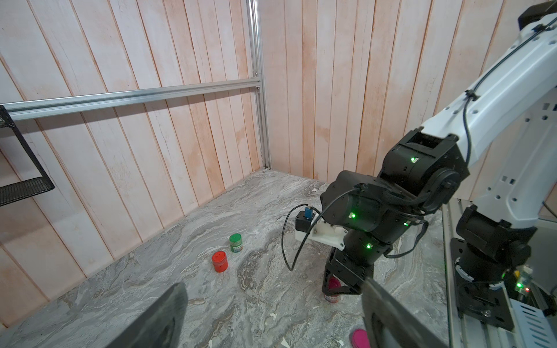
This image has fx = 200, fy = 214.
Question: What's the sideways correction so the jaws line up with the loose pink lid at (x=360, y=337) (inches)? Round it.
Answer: right by 6 in

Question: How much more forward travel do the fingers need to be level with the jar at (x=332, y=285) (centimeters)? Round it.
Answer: 17 cm

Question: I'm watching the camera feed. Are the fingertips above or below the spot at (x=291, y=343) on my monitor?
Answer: above

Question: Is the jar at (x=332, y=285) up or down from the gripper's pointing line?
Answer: down

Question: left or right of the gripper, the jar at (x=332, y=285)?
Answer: right

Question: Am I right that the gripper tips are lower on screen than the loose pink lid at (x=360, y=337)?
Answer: no

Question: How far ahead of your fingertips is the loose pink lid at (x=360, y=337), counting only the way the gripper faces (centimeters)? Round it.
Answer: 11 cm

